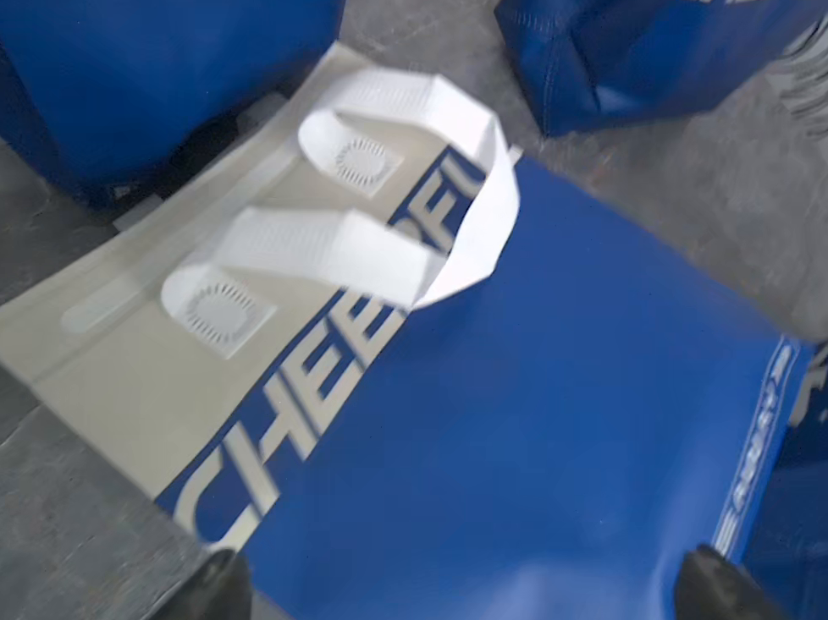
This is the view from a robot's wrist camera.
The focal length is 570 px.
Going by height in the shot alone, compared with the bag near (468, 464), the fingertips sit lower.
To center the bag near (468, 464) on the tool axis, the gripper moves 0.3 centimetres right and 5.9 centimetres down.
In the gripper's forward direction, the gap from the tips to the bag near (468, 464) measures 7.8 centimetres.
